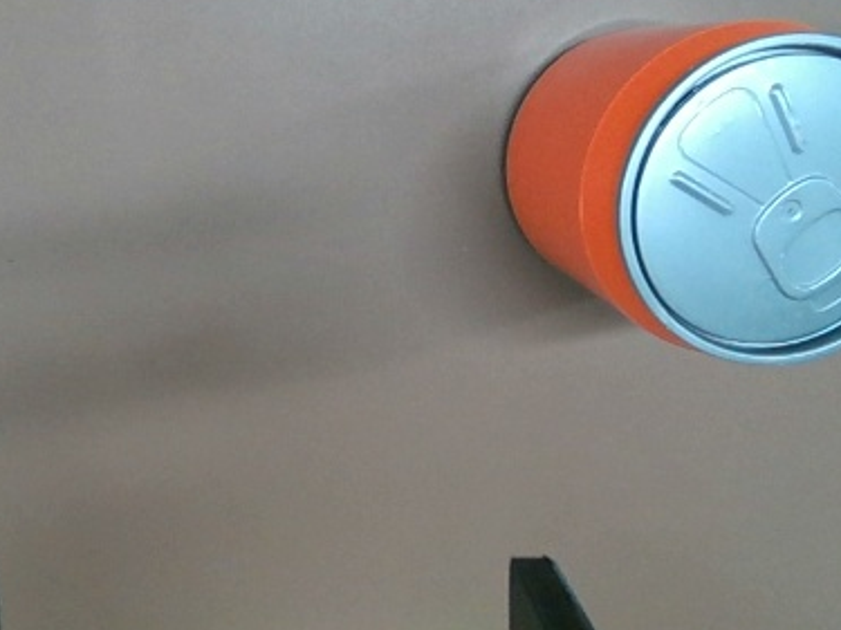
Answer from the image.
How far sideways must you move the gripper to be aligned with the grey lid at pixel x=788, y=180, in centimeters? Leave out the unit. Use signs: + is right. 24.7
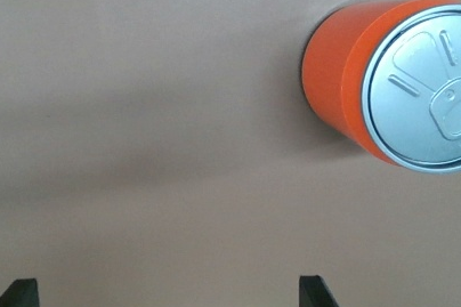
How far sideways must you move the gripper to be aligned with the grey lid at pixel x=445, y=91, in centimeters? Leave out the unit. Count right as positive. 25.2
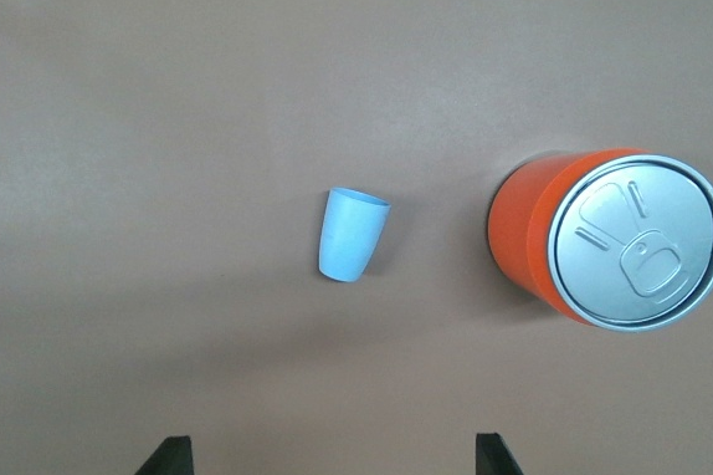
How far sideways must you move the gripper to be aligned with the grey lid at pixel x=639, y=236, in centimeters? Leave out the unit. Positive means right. 26.5
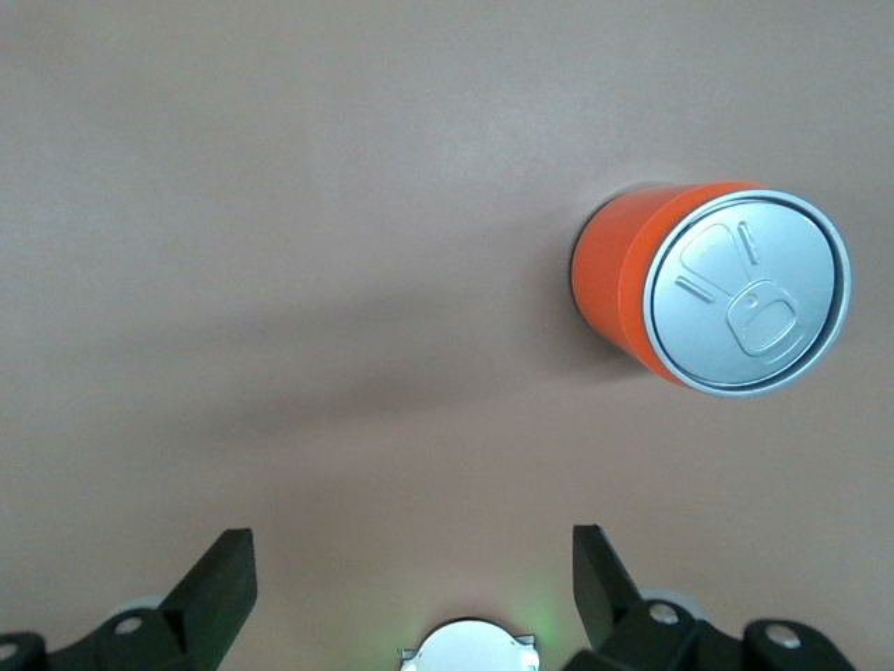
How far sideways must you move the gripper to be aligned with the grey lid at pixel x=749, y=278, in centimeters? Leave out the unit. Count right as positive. 24.8
